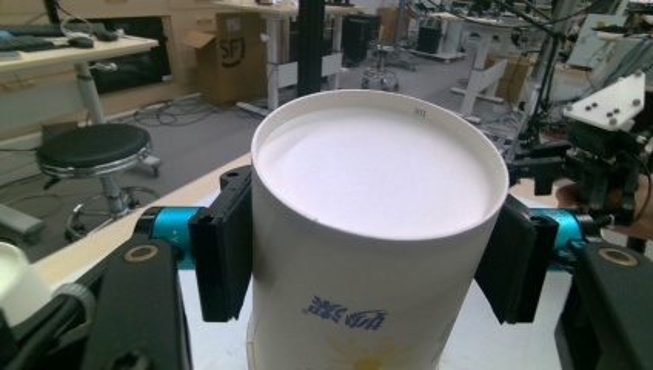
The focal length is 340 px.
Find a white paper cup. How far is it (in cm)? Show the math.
Pixel: (379, 182)
Endpoints: (254, 228), (488, 234)
Apparent span = sqrt((488 - 254)**2 + (234 - 228)**2) = 234 px
Real span ~ 5.3 cm
Distance from the camera = focal length * real span / apparent span = 340 * 5.3 / 234 = 7.7 cm
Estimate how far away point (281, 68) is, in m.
2.241
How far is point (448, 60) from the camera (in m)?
4.800
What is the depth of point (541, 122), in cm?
181.4
